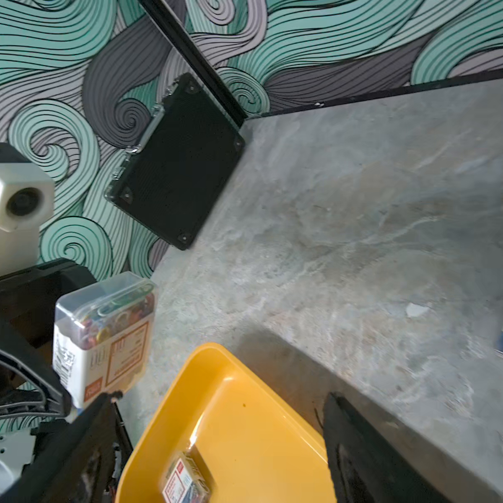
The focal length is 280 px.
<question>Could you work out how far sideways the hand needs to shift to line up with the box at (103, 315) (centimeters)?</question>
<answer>left: 5.2 centimeters</answer>
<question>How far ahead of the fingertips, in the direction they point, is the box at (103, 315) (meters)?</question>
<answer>~0.043 meters</answer>
